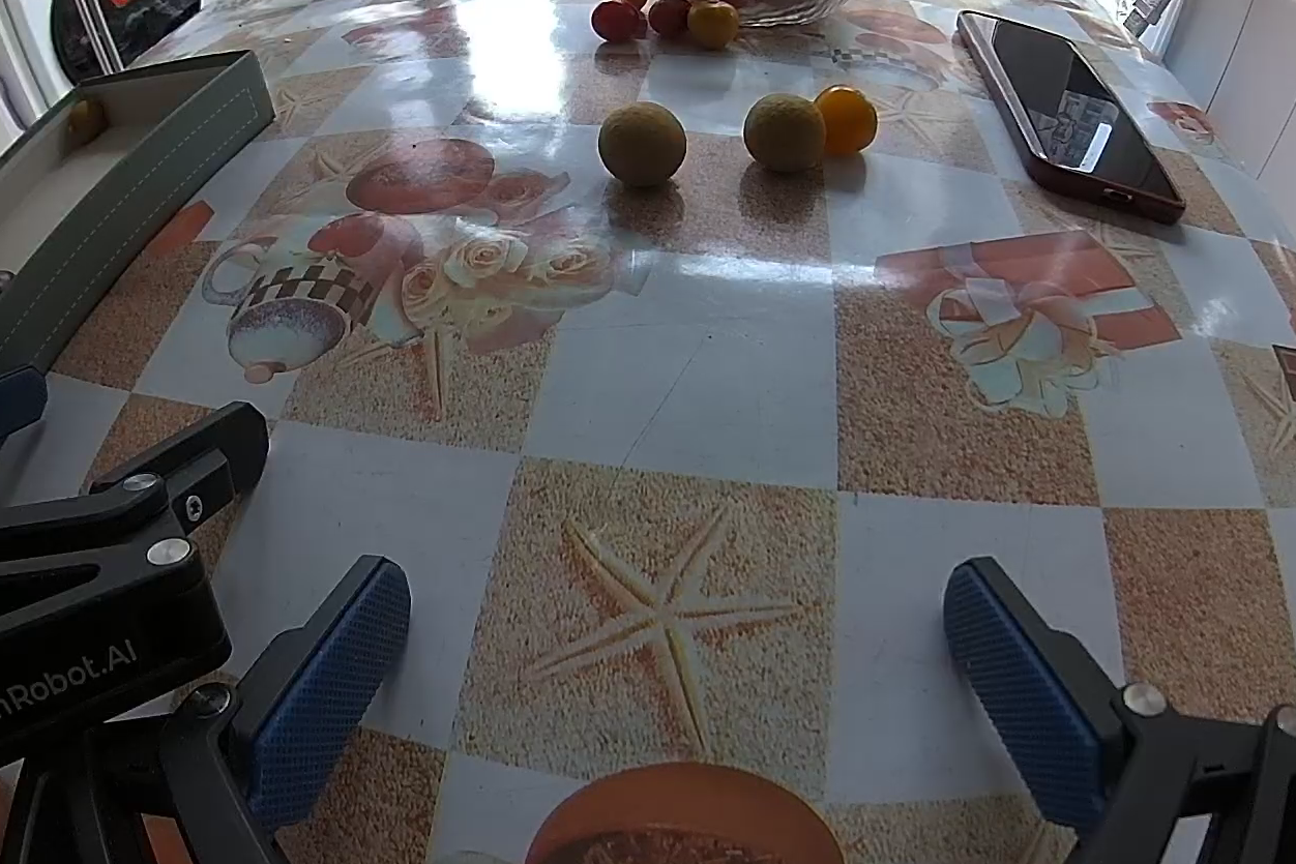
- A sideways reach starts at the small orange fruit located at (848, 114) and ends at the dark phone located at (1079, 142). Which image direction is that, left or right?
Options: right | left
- right
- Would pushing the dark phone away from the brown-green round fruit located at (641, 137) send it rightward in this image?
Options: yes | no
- yes
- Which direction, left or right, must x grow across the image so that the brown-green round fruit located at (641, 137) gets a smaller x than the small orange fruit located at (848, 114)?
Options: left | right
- right
